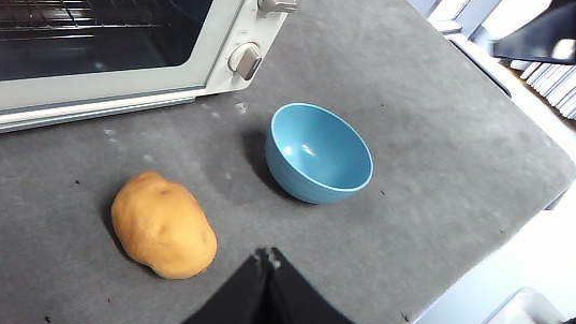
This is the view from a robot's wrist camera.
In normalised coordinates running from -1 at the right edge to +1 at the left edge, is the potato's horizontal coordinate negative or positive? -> Positive
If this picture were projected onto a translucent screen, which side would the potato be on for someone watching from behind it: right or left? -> Right
